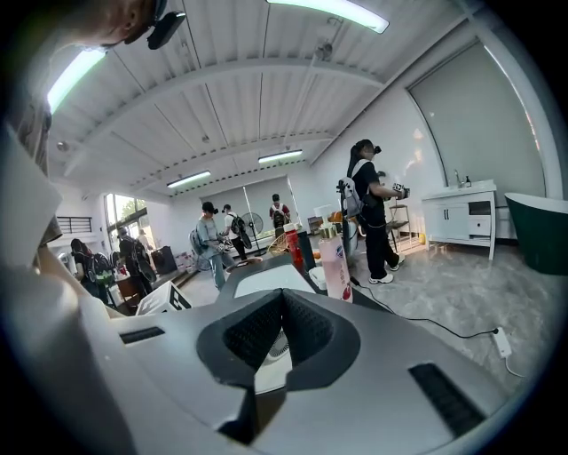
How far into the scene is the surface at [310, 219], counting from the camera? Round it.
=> approximately 16 ft
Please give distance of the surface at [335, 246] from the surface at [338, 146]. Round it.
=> approximately 13 ft
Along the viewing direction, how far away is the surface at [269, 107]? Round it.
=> approximately 6 ft
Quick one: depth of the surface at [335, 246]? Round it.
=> approximately 1 ft
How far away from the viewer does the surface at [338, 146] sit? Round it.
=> approximately 11 ft
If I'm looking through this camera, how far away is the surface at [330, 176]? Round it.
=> approximately 13 ft
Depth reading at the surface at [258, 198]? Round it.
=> approximately 16 ft
